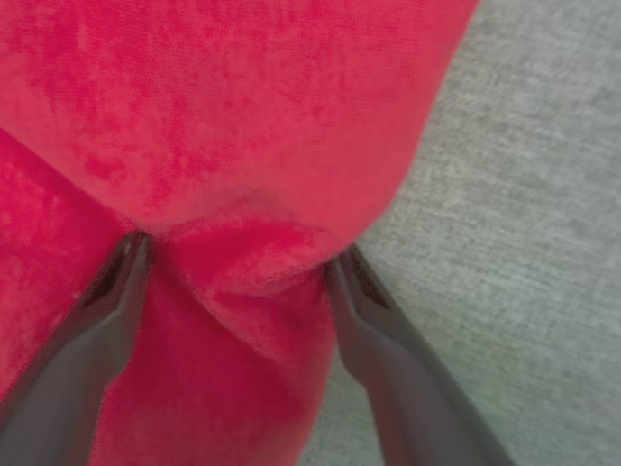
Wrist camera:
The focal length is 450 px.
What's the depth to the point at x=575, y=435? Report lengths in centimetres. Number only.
9.3

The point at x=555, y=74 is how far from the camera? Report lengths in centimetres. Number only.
8.3

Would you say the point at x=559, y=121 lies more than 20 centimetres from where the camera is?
nope

